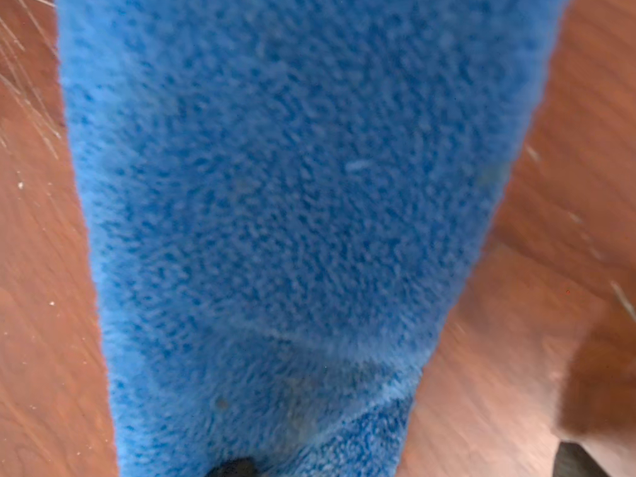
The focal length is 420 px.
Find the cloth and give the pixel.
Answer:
(307,121)

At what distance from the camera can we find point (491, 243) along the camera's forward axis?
8.7cm

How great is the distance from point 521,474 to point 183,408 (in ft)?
0.269

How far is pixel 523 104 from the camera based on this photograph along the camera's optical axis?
0.076 m

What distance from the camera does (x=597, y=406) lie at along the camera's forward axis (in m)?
0.082

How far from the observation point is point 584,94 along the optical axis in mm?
70

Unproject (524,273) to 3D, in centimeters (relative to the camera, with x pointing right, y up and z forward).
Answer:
(4.4, -0.7, 8.4)

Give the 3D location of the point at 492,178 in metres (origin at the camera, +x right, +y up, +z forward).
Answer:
(0.036, 0.012, 0.083)

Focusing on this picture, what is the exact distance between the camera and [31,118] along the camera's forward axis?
173 mm

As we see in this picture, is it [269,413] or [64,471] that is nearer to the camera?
[269,413]

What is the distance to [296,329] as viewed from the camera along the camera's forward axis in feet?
0.340

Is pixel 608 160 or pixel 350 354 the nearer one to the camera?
pixel 608 160

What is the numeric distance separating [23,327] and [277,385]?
0.535 ft

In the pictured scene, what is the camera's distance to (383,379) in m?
0.104

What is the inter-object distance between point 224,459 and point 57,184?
0.120 metres

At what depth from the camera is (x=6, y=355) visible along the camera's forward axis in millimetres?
235

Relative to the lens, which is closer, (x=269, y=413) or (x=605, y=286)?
(x=605, y=286)

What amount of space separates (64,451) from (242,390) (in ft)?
0.556
